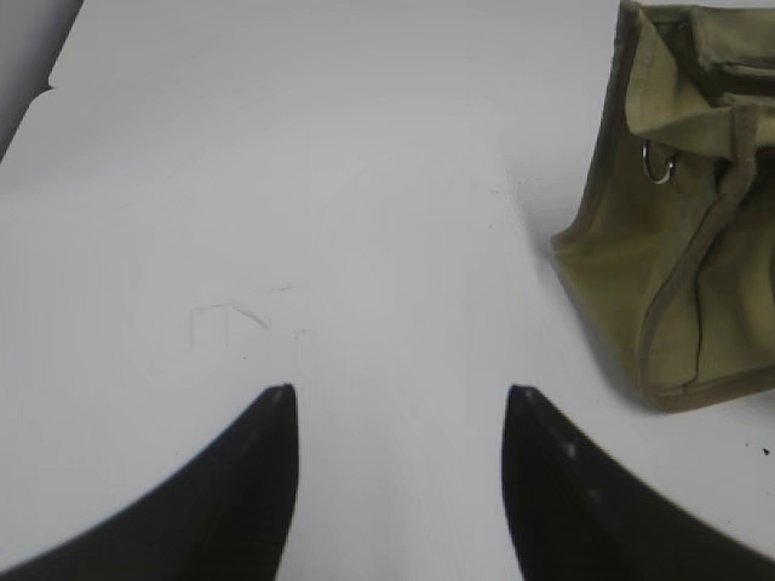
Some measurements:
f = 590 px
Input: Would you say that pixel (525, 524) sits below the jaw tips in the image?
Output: Yes
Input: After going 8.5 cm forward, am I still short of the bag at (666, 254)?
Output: Yes
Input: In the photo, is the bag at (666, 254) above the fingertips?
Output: Yes
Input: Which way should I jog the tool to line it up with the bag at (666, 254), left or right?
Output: Right
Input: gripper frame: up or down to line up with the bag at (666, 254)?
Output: Down
